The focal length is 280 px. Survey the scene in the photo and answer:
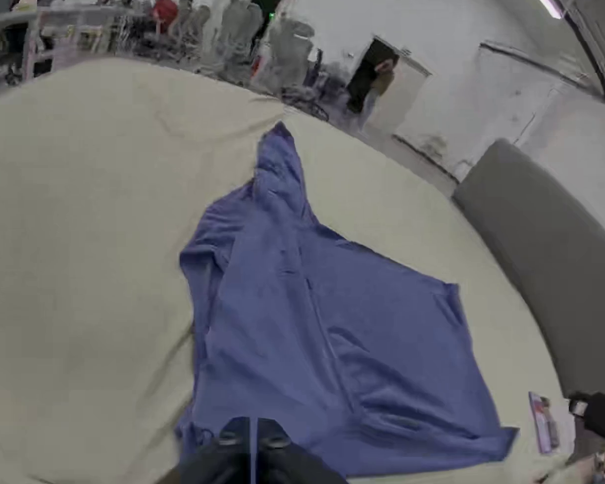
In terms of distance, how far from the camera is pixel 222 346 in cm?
26.7

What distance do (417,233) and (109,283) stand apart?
0.78m

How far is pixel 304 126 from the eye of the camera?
42.78 inches

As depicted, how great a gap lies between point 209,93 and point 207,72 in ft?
10.90

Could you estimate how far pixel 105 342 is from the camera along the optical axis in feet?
0.71

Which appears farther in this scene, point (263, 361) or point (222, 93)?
point (222, 93)

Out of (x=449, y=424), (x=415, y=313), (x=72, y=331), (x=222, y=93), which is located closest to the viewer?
(x=72, y=331)

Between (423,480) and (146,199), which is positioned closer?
(423,480)

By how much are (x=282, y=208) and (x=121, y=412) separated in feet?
1.28

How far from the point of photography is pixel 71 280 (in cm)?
24.1

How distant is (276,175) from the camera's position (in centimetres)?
57.0

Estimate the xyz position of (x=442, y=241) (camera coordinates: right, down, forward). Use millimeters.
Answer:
(470, -19, 888)

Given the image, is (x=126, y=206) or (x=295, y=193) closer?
(x=126, y=206)

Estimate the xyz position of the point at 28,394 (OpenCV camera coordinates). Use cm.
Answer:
(-24.5, 12.6, 14.2)

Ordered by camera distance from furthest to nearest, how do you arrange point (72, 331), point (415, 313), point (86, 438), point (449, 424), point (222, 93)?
point (222, 93) → point (415, 313) → point (449, 424) → point (72, 331) → point (86, 438)

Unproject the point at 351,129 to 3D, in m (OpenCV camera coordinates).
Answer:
(0.884, -1.988, 4.743)

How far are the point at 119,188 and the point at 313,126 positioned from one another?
945 millimetres

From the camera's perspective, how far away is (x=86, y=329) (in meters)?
0.21

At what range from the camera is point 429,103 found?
21.122 ft

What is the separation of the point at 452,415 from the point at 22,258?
630 millimetres

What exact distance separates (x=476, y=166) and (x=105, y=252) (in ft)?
5.72

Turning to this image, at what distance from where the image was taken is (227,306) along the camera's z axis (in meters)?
0.31

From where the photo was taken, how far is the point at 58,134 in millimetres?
410
